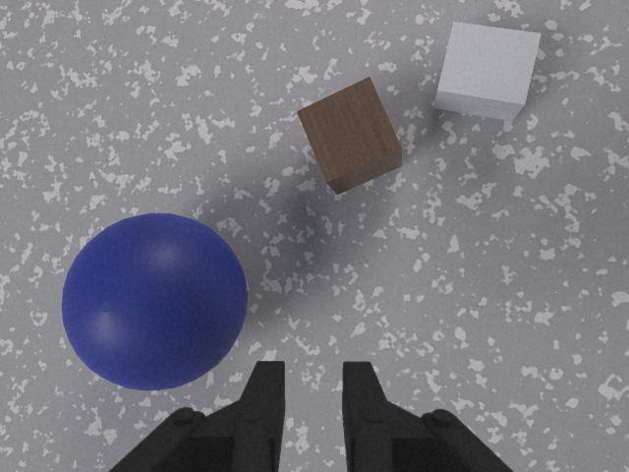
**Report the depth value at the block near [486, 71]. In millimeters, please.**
Around 173 mm.

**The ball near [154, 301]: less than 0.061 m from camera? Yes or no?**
no

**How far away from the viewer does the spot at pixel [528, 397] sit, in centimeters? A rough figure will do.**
Approximately 18 cm.

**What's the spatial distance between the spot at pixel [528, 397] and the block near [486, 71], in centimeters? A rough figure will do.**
They're about 13 cm apart.

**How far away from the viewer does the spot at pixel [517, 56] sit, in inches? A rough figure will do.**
It's roughly 7 in from the lens.

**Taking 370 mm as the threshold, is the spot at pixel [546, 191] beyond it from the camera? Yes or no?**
no

